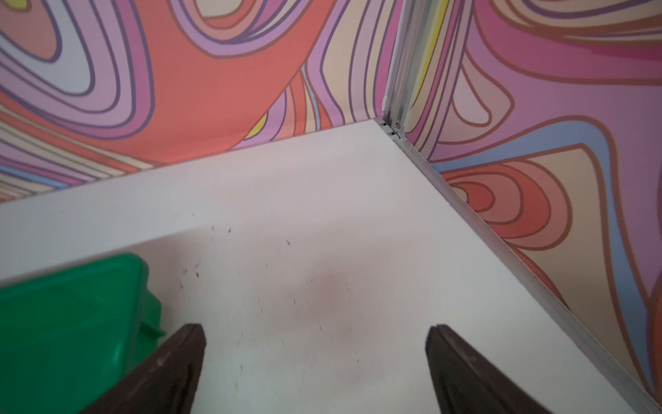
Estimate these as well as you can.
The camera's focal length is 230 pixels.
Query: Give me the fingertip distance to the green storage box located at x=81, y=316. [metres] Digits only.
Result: 0.232
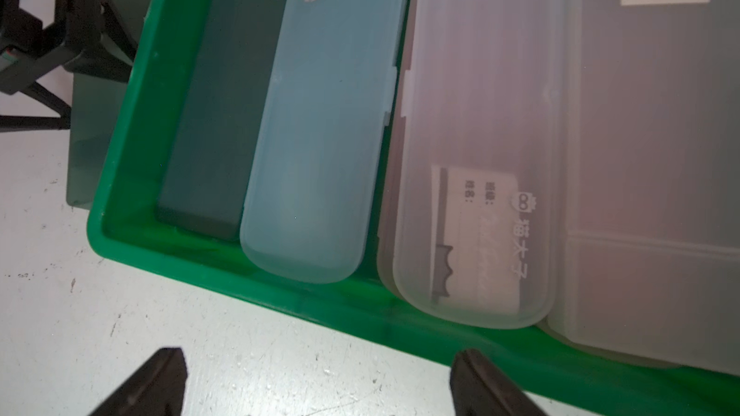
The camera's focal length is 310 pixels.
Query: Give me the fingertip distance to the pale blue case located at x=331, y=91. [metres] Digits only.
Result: 0.147
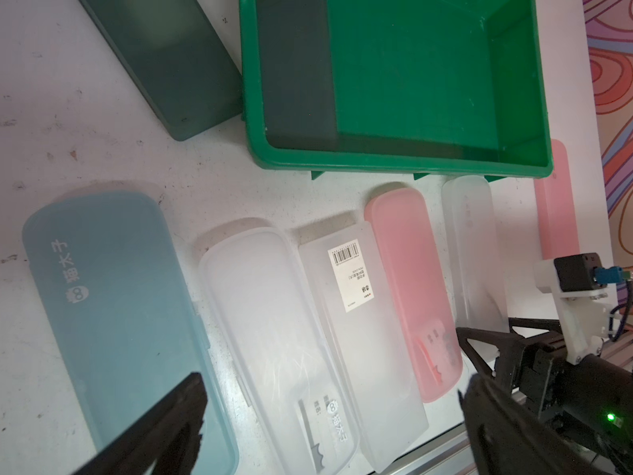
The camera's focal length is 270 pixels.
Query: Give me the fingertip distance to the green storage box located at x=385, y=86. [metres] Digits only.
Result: 0.299
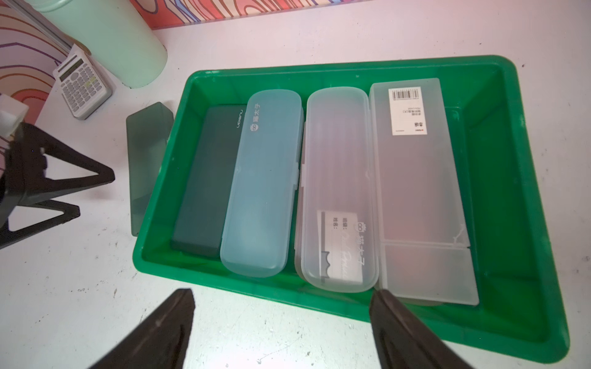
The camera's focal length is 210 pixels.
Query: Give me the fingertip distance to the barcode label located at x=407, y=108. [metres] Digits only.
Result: 0.231
